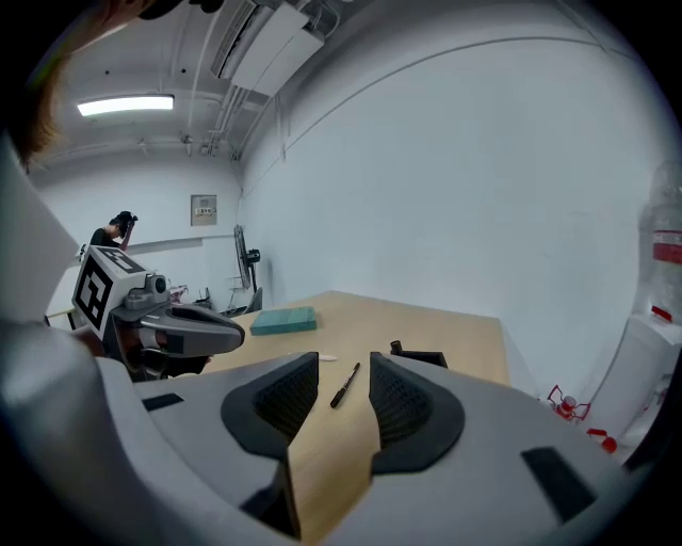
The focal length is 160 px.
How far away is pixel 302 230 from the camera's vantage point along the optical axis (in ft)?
4.32

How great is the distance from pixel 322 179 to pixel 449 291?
107.0 centimetres

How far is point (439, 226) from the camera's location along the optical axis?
62.3 cm

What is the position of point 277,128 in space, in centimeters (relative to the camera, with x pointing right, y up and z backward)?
(-72.0, 160.6, -135.9)

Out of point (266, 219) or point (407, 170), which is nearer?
point (407, 170)

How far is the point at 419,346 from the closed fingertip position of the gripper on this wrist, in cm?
42.6

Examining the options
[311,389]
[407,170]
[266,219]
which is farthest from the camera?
[266,219]

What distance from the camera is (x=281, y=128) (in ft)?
4.44

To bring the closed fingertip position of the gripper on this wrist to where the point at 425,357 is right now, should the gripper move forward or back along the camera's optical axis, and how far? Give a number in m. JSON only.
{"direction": "forward", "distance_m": 0.122}

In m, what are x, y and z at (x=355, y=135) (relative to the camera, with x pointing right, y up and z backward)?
(0.080, 0.849, -0.819)

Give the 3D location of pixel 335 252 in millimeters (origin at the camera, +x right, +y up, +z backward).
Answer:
(-50, 142, -1083)

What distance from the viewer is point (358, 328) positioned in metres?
0.57

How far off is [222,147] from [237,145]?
27.2 centimetres

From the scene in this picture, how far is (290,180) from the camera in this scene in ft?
4.44

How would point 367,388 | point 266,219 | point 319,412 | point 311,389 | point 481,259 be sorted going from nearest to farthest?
point 311,389 < point 319,412 < point 367,388 < point 481,259 < point 266,219

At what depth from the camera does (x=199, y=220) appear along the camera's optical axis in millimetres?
2124

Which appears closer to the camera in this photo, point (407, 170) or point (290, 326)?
point (290, 326)

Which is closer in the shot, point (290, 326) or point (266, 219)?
point (290, 326)

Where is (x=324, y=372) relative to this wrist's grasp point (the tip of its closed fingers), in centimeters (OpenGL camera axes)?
(-3.7, -18.8, -24.6)

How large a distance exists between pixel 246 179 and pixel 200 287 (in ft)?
6.53

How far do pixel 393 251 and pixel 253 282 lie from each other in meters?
1.70

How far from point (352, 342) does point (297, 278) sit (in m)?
1.10

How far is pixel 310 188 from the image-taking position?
1.17 m

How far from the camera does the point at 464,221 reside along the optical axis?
54.9 centimetres

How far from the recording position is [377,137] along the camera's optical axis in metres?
0.72

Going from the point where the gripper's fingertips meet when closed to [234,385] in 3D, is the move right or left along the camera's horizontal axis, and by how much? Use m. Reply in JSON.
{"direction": "left", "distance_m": 0.038}

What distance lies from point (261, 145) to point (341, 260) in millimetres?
2170
